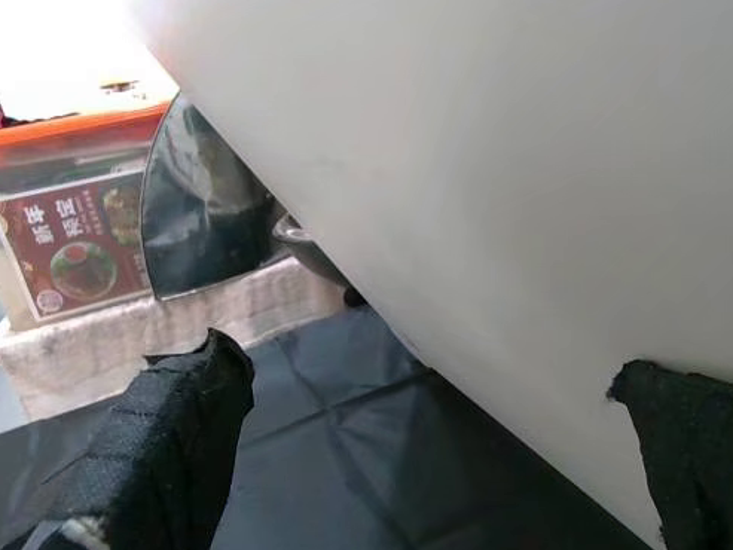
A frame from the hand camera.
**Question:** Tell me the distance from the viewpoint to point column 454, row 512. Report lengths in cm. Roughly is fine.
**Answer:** 33

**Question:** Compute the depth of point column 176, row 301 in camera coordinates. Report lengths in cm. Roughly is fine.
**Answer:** 93

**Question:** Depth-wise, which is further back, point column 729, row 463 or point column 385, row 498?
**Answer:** point column 385, row 498

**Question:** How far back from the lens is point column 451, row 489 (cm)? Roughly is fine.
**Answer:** 35

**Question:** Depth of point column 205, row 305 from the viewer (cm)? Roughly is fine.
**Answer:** 94

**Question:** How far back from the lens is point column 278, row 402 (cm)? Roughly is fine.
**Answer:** 51

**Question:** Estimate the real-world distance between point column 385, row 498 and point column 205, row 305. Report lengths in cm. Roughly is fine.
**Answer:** 65

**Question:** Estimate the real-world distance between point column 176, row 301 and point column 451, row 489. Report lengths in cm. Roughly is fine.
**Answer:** 68

